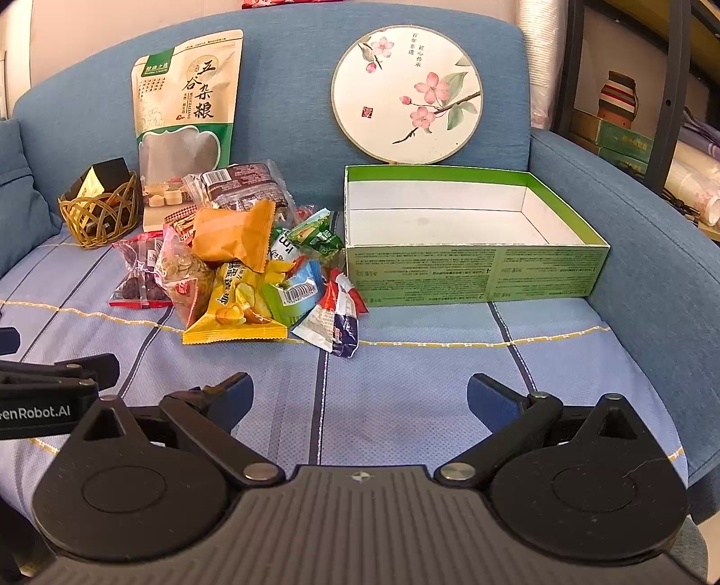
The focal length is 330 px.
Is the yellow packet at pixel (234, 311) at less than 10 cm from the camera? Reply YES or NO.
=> NO
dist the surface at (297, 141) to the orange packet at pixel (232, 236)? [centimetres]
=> 23.8 cm
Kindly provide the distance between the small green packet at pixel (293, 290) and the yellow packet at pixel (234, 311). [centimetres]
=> 5.4 cm
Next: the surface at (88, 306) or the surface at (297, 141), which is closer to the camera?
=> The surface at (88, 306)
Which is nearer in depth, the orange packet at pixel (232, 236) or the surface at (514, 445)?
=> The surface at (514, 445)
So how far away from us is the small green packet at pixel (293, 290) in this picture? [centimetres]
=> 27.9 cm
